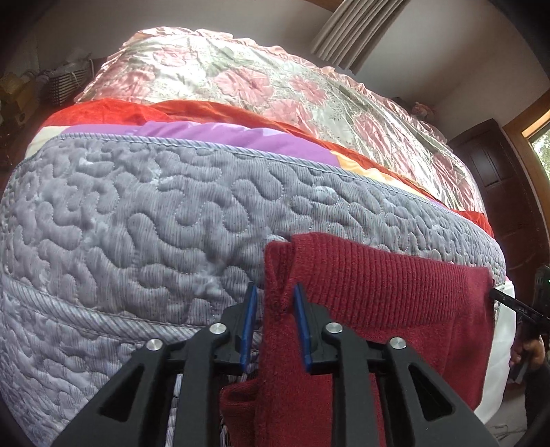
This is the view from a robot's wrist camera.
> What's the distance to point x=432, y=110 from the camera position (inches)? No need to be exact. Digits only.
48
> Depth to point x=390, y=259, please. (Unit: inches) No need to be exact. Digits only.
6
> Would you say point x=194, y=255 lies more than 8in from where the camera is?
nope
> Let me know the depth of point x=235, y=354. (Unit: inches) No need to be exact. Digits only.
3
